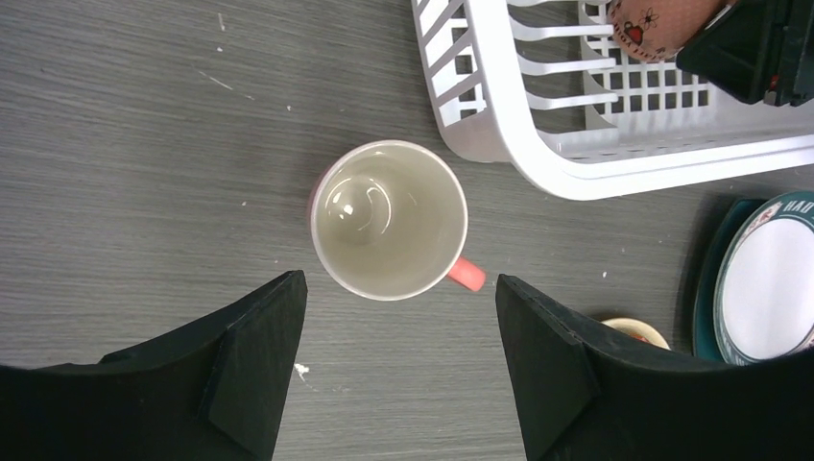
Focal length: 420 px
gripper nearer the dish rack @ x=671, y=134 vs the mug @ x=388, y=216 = the mug
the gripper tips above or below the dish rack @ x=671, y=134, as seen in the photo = below
